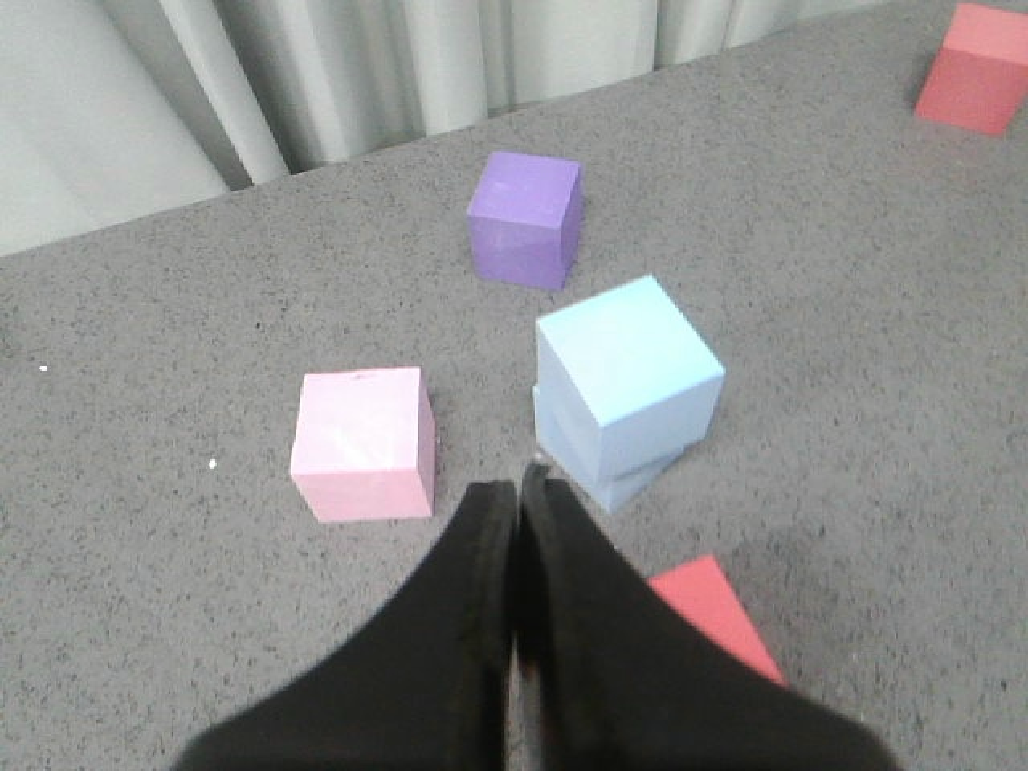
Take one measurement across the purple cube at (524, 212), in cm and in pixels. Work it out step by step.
True size ≈ 8.0 cm
Edges: (514, 282), (534, 156)
Apparent size = √((534 - 514)² + (282 - 156)²) = 128 px
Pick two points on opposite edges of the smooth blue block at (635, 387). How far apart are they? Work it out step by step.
True size ≈ 8.1 cm
Edges: (595, 295), (664, 454)
Apparent size = √((664 - 595)² + (454 - 295)²) = 173 px
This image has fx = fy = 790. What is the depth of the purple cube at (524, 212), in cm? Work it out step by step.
Depth = focal length × true size / apparent size = 790 × 8.0 / 128 = 49.4 cm
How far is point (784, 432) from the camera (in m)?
0.44
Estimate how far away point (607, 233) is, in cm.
54.0
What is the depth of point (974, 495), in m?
0.41
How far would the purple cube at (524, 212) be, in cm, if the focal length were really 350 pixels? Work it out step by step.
Depth = focal length × true size / apparent size = 350 × 8.0 / 128 = 21.9 cm
